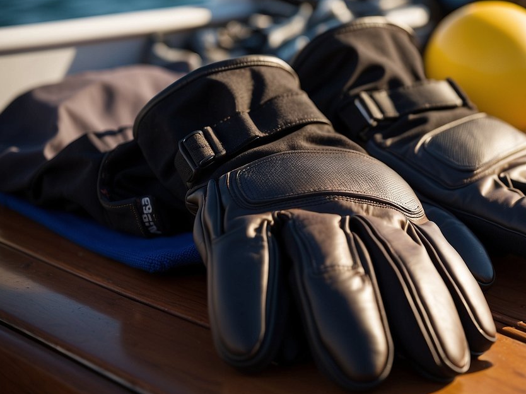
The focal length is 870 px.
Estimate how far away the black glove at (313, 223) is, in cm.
45.8
